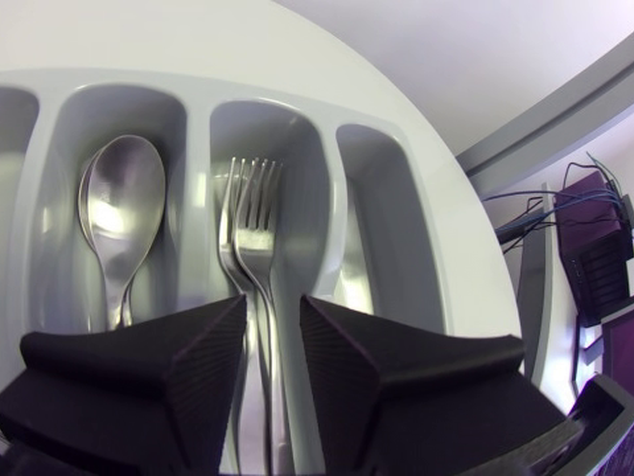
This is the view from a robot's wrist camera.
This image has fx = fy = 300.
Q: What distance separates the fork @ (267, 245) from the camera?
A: approximately 16.1cm
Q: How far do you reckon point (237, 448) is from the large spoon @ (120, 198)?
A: approximately 13.1cm
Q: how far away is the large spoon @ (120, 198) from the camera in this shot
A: approximately 11.1cm
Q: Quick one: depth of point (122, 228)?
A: approximately 11.2cm
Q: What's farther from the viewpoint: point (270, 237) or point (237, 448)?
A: point (270, 237)
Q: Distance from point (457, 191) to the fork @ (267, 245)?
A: approximately 25.9cm
